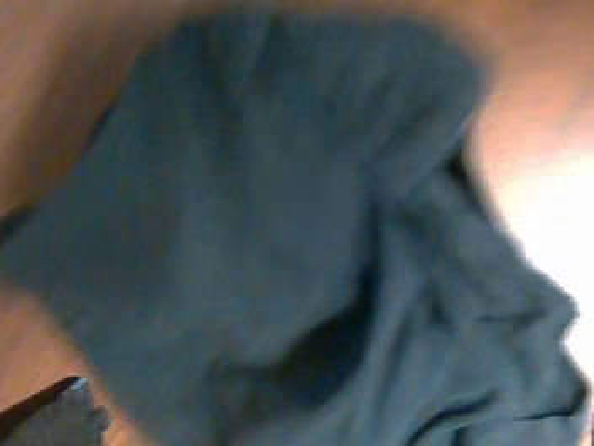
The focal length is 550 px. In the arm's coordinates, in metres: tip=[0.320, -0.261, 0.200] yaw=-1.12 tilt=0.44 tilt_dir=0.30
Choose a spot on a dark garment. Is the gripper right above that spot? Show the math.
Dark garment: at (311, 318)
Spot straight below the gripper: (323, 287)
Gap right in the picture ~ -0.006 m
Gap up in the picture ~ -0.015 m
Picture right, in the arm's axes = (cos(yaw), sin(yaw)) = (cos(-1.12), sin(-1.12)) = (0.436, -0.900)
Picture up, in the arm's axes = (-sin(yaw), cos(yaw)) = (0.900, 0.436)
Move = gap right * picture right + gap up * picture up = -0.006 * (0.436, -0.900) + (-0.015) * (0.900, 0.436) = (-0.016, -0.001) m
New position = tip + move = (0.320, -0.261) + (-0.016, -0.001) = (0.304, -0.262) m
Distance to move = sqrt((-0.016)**2 + (-0.001)**2) = 0.016 m
Lined up (within 0.02 m)? 0.016 < 0.02, so yes
